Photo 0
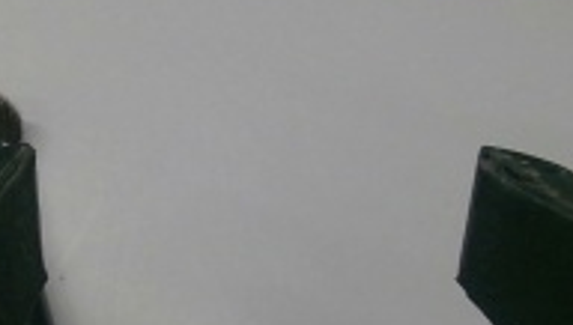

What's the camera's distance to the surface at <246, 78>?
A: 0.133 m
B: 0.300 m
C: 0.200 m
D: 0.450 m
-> B: 0.300 m
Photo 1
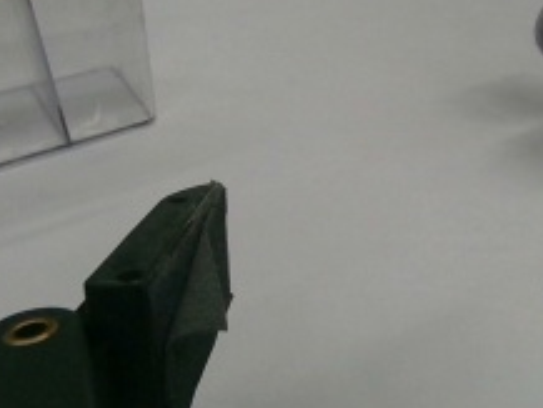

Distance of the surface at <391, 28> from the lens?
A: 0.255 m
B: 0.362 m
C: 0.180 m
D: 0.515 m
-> B: 0.362 m
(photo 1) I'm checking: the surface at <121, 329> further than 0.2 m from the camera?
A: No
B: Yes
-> A: No
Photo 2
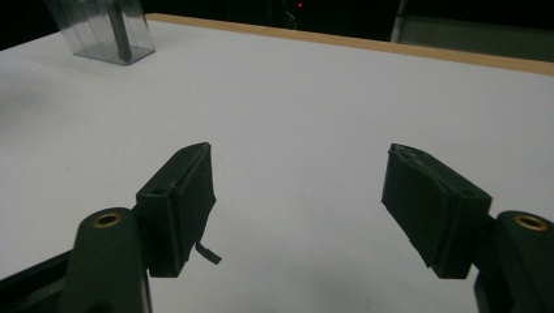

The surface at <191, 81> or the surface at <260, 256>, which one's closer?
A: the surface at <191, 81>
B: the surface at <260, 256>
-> B: the surface at <260, 256>
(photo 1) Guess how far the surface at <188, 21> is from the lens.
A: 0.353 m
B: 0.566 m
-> A: 0.353 m
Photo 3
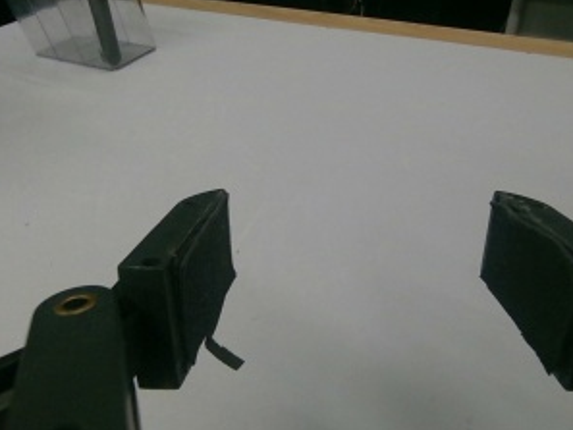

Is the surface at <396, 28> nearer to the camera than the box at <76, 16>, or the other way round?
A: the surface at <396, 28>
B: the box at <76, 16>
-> B: the box at <76, 16>
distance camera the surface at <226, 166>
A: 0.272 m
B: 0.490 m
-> A: 0.272 m
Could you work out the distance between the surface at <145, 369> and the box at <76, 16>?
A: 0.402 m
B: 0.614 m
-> A: 0.402 m
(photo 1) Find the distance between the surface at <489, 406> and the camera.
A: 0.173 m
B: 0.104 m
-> A: 0.173 m
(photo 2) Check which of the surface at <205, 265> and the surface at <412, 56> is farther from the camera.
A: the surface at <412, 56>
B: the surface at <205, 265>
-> A: the surface at <412, 56>
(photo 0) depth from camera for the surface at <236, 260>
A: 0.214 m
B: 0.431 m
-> A: 0.214 m
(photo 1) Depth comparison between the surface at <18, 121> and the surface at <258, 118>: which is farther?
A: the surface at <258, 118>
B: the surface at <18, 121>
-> A: the surface at <258, 118>
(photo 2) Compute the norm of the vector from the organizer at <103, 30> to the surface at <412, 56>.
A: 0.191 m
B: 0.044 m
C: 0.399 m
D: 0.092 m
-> C: 0.399 m
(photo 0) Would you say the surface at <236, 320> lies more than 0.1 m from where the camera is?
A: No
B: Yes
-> B: Yes
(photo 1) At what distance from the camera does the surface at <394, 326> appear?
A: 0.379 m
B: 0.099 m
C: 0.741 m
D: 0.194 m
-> D: 0.194 m
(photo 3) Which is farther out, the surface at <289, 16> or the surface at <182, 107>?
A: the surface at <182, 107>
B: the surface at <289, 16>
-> B: the surface at <289, 16>
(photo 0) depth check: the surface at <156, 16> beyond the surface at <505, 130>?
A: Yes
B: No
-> A: Yes
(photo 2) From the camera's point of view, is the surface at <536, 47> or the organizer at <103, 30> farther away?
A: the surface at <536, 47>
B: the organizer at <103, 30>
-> A: the surface at <536, 47>
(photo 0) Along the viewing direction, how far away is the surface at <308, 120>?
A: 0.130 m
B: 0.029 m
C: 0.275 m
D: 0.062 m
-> C: 0.275 m
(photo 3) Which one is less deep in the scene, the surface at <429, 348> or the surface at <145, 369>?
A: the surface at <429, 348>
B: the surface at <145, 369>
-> B: the surface at <145, 369>
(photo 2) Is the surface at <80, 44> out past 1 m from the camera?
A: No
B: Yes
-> A: No
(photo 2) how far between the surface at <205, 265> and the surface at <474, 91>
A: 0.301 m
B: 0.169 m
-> A: 0.301 m
